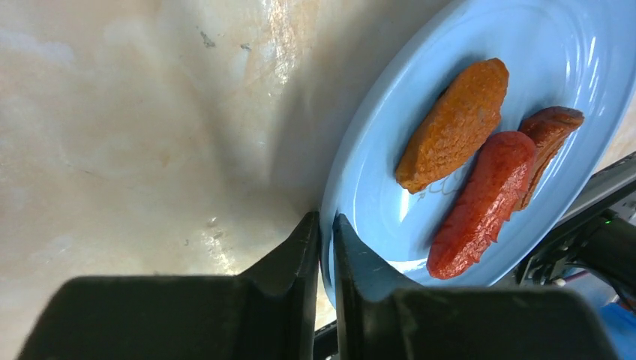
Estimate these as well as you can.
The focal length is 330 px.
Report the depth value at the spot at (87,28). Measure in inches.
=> 3.2 in.
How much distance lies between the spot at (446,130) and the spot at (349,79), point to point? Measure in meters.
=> 0.049 m.
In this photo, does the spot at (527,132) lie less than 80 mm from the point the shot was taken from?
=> No.
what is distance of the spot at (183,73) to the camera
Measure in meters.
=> 0.097 m.
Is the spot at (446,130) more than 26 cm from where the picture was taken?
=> No.
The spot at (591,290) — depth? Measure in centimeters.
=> 52.8 cm.
